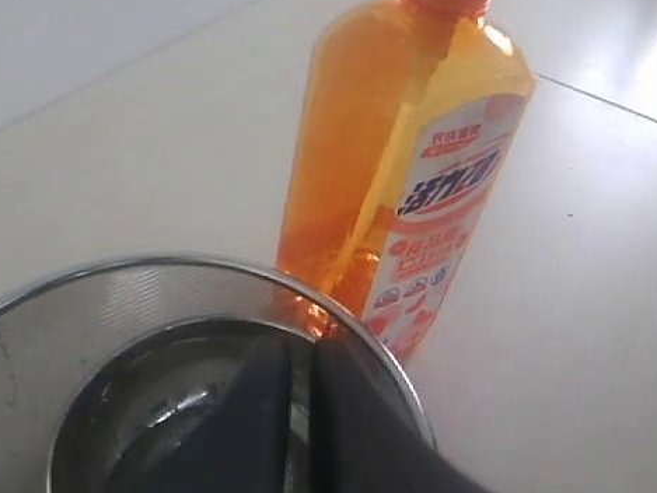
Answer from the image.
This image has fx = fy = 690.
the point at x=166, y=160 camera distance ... 515 millimeters.
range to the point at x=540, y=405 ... 407 millimeters.
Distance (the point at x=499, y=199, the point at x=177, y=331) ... 314 millimeters.
